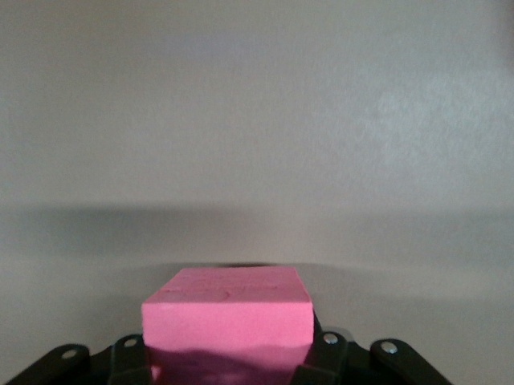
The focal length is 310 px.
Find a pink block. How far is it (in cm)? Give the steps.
Position in the image: (222, 325)
Edge pixels: (143, 325), (312, 325)
Apparent size = 312 - 143 = 169 px
Actual size: about 5.9 cm
Distance = focal length * actual size / apparent size = 310 * 5.9 / 169 = 10.8 cm
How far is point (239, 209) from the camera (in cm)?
18.8
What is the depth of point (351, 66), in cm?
18.0
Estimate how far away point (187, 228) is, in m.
0.191
